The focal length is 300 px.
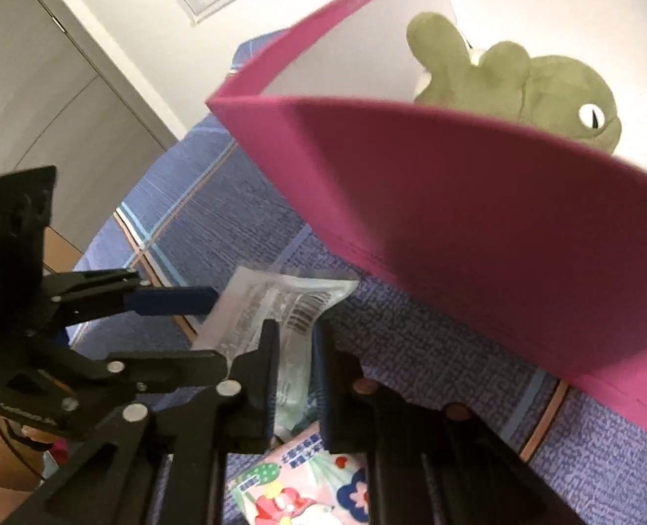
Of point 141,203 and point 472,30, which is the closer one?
point 472,30

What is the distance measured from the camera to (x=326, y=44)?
0.113 m

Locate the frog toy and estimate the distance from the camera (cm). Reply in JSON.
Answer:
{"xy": [517, 87], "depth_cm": 10.1}

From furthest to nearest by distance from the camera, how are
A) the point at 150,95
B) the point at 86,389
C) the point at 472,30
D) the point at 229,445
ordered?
1. the point at 150,95
2. the point at 472,30
3. the point at 86,389
4. the point at 229,445

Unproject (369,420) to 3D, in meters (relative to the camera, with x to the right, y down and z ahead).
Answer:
(0.013, 0.042, 0.072)

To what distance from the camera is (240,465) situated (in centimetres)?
11.3

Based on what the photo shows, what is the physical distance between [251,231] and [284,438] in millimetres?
137

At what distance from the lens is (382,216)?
0.274 feet

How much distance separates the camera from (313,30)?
0.106 m

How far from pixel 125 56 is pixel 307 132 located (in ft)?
4.251

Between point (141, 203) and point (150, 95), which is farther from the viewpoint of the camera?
point (150, 95)

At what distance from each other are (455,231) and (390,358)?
0.079 metres

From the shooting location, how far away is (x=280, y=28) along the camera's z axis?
1.174 ft

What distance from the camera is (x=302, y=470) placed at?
8.7 centimetres

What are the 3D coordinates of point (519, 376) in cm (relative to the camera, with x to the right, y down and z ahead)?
(8.1, 4.6, 9.9)

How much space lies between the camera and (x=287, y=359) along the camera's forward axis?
0.428ft

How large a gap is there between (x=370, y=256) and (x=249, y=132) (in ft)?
0.227

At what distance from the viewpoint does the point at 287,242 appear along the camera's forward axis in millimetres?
185
